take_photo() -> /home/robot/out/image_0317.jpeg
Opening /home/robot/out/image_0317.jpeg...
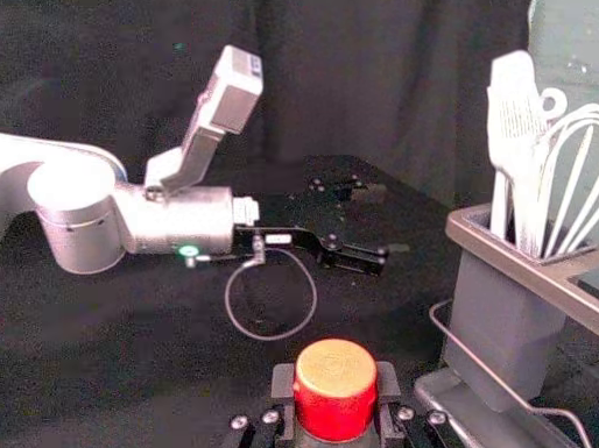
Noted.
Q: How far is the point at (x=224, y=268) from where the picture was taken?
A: Around 20.2 inches
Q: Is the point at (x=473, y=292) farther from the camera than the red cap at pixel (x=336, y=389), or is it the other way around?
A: The point at (x=473, y=292)
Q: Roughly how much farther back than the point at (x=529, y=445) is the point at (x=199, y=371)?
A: Around 2.5 inches
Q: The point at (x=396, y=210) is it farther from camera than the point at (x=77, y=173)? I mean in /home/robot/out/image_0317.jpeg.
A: Yes
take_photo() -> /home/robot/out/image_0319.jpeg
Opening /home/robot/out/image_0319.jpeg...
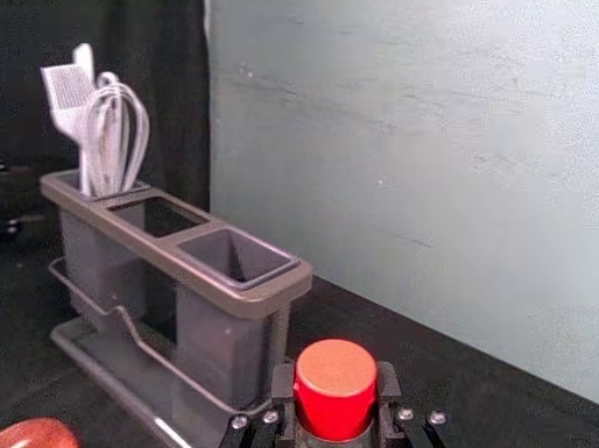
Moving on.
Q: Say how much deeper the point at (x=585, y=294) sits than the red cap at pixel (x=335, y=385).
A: Around 22.2 inches
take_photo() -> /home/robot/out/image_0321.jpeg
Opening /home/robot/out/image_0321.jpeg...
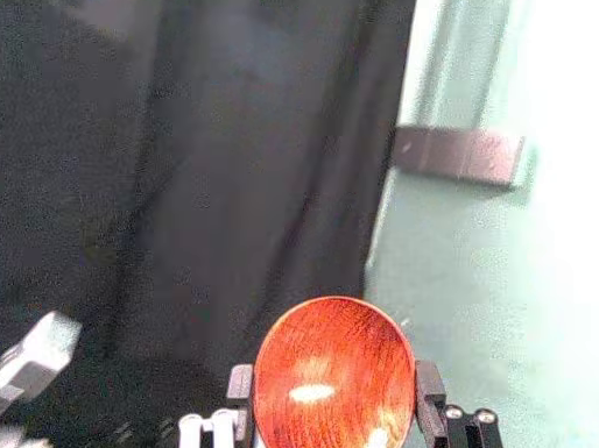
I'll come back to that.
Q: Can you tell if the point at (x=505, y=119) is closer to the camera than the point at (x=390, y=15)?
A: Yes
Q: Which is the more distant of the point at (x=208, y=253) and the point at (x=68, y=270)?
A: The point at (x=208, y=253)
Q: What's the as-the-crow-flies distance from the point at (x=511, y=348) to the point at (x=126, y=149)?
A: Around 27.8 inches
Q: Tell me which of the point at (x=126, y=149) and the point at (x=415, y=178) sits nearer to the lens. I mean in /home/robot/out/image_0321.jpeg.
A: The point at (x=126, y=149)
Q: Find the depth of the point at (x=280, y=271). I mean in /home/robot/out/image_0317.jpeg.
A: Around 20.0 inches
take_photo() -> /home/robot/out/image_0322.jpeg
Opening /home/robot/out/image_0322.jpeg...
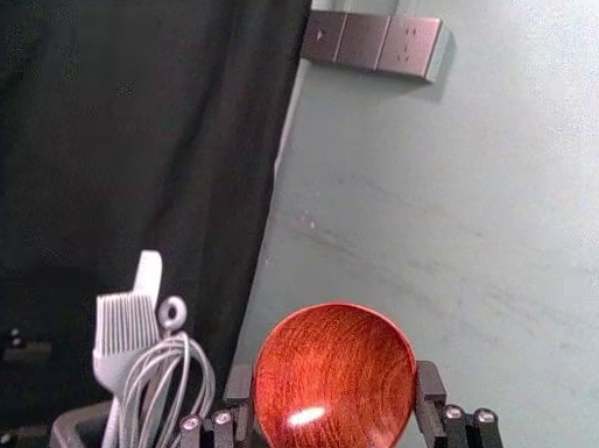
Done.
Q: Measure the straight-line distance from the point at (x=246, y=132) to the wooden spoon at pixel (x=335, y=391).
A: Around 29.6 inches
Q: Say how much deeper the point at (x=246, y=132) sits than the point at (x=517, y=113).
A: Around 9.4 inches
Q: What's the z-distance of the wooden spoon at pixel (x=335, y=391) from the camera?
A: Around 6.5 inches
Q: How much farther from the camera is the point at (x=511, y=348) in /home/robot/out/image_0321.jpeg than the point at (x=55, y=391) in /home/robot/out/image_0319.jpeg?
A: 14.5 inches
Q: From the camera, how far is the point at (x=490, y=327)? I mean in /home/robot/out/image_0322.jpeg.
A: Around 26.4 inches
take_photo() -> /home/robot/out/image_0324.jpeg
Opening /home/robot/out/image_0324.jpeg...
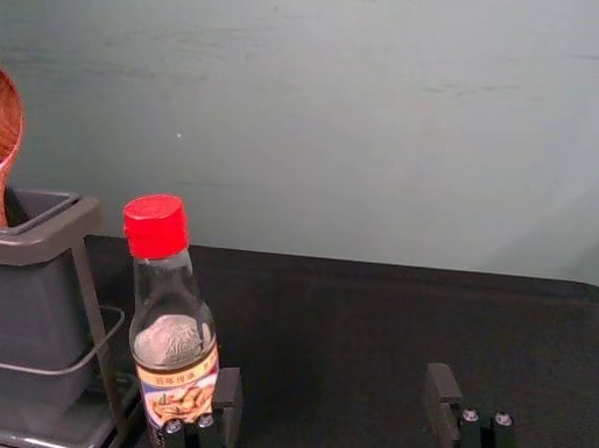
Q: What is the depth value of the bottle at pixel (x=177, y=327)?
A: Around 10.0 inches
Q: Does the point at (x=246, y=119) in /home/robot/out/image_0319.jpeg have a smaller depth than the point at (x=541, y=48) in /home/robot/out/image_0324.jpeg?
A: No
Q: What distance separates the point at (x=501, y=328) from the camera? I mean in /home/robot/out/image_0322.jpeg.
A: Around 26.0 inches
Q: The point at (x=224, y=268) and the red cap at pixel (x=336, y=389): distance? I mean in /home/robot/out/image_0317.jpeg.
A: Around 15.5 inches
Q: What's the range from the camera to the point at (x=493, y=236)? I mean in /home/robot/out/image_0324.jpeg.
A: Around 32.2 inches
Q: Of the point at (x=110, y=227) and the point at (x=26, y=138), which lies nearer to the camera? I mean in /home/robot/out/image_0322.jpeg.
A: The point at (x=26, y=138)
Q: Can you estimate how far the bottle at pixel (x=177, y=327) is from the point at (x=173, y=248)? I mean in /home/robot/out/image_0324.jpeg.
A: Around 1.9 inches
